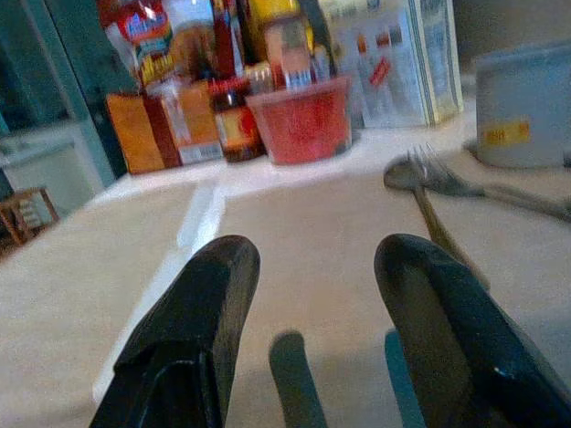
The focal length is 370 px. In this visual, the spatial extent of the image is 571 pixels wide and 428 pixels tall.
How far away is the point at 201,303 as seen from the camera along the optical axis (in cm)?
6.8

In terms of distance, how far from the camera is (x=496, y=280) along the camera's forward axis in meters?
0.16

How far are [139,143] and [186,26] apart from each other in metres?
0.18

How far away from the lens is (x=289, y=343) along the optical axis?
0.513ft

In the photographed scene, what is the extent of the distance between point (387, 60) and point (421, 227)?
0.29 metres

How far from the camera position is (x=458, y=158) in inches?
12.48

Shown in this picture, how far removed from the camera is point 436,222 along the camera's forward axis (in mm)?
218

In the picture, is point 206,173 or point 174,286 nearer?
point 174,286

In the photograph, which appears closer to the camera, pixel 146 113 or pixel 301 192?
pixel 301 192

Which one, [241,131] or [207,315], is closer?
[207,315]

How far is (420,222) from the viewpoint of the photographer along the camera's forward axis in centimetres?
22.7

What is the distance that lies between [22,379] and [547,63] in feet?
1.12

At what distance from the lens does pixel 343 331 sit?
155mm

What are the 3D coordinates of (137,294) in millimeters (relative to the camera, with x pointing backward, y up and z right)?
(-223, -49, -90)

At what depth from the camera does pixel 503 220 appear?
208mm

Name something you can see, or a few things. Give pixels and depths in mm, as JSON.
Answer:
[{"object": "beige woven placemat", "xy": [304, 234], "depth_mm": 248}]

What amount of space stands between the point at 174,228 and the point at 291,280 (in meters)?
0.15

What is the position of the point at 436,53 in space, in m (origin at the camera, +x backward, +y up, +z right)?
(-0.432, 0.191, 0.178)
